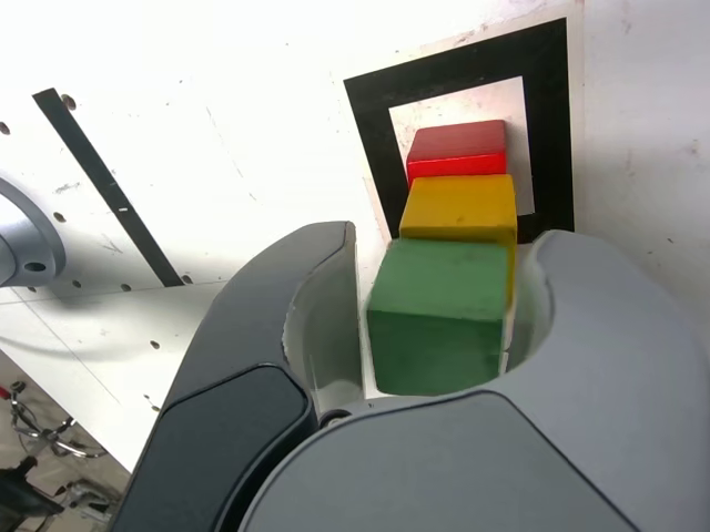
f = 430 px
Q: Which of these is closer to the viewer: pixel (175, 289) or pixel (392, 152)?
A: pixel (392, 152)
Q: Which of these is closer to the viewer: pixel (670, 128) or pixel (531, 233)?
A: pixel (670, 128)
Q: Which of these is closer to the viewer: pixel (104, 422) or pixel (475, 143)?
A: pixel (475, 143)
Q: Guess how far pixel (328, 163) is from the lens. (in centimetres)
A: 24
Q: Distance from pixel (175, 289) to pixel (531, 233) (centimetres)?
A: 26
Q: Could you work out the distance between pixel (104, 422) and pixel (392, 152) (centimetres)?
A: 51
